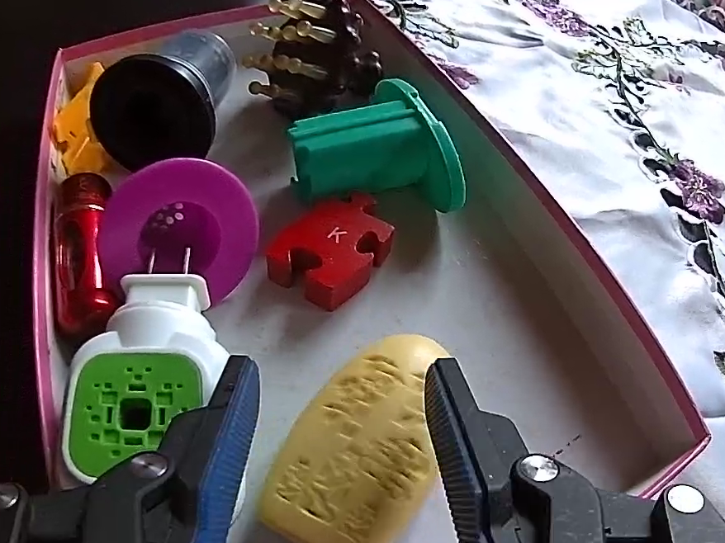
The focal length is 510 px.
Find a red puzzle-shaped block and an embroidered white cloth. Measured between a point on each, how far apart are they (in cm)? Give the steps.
Red puzzle-shaped block: pixel (335, 241), depth ≈ 18.3 cm
Embroidered white cloth: pixel (670, 129), depth ≈ 30.3 cm
Gap in the image plane ≈ 25.2 cm
Depth gap = 30.3 − 18.3 = 12.0 cm
Straight-line distance = √(gap in the image plane² + depth gap²) = √(25.2² + 12.0²) = 27.9 cm
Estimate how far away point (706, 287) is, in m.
0.210
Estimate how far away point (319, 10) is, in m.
0.221
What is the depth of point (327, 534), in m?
0.114
